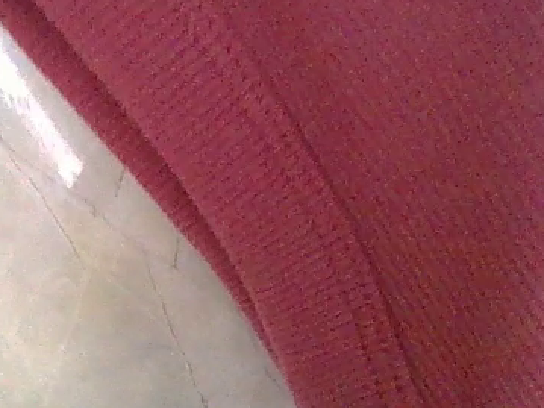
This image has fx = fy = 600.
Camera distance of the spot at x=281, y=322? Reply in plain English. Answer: From the viewpoint of this photo, the spot at x=281, y=322 is 9.2 centimetres away.
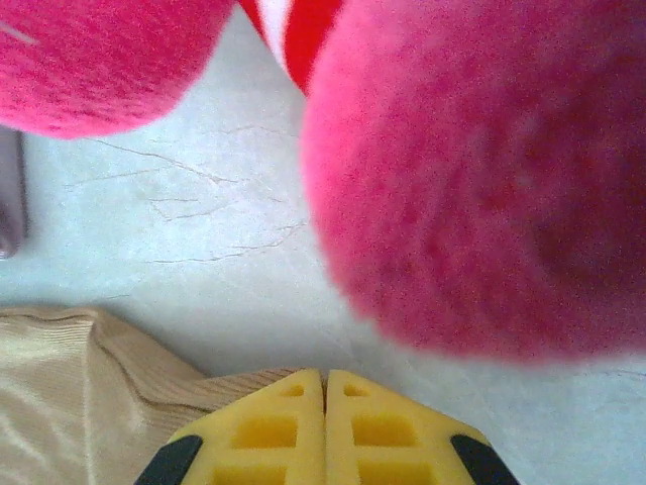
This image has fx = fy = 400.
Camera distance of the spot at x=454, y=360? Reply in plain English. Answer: From the viewpoint of this photo, the spot at x=454, y=360 is 9.9 centimetres away.
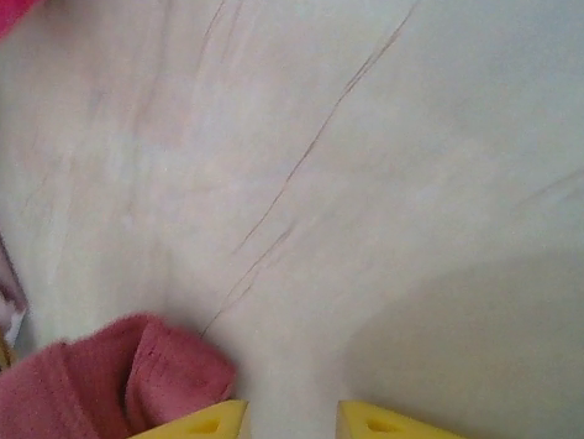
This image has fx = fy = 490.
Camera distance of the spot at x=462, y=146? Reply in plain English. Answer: From the viewpoint of this photo, the spot at x=462, y=146 is 7.0 centimetres away.
